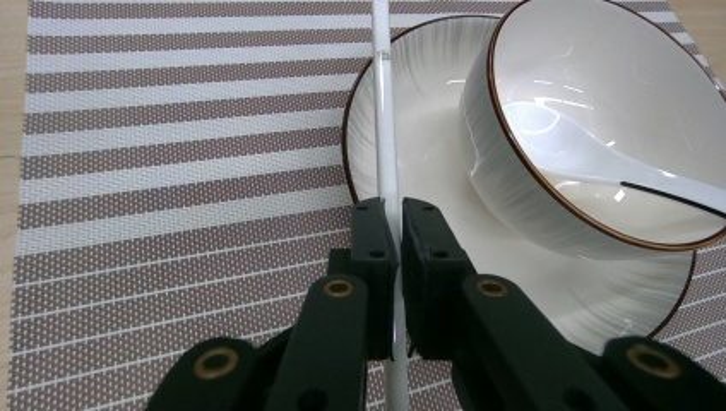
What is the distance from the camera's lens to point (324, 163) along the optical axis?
19.2 centimetres

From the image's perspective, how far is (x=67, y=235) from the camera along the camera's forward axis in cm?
15.6

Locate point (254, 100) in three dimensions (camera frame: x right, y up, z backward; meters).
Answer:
(-0.058, 0.056, -0.198)

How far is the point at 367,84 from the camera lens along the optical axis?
18.1cm

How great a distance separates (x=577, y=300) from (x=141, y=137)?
22.5 cm

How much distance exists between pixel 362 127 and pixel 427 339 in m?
0.121

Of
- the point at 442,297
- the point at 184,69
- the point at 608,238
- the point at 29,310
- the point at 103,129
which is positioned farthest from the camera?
the point at 184,69

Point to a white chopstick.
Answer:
(382, 129)

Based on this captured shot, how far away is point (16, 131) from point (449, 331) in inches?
8.10

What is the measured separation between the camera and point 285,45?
215 millimetres

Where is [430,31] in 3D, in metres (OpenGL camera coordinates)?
(0.036, 0.094, -0.199)

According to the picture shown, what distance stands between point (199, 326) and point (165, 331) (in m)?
0.013

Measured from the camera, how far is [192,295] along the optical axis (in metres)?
0.158

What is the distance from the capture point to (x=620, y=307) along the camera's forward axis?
6.83 inches

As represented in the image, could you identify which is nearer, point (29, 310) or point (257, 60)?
point (29, 310)

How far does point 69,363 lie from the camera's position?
140 mm

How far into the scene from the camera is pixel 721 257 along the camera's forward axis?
0.737 feet

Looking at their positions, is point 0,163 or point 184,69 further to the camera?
point 184,69
